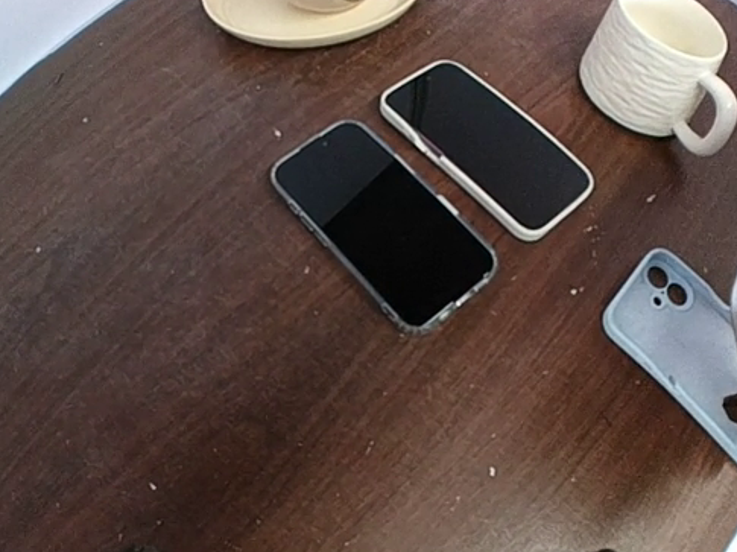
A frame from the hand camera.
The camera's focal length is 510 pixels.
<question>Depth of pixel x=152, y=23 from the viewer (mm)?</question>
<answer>428 millimetres</answer>
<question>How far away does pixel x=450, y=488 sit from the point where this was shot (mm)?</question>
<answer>259 millimetres</answer>
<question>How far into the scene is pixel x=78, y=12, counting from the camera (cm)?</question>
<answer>44.3 centimetres</answer>
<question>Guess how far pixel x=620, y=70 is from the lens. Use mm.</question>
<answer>319 millimetres</answer>
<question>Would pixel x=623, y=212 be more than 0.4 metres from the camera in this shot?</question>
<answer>no</answer>
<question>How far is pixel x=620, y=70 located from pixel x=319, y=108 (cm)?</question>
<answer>22.2 centimetres</answer>
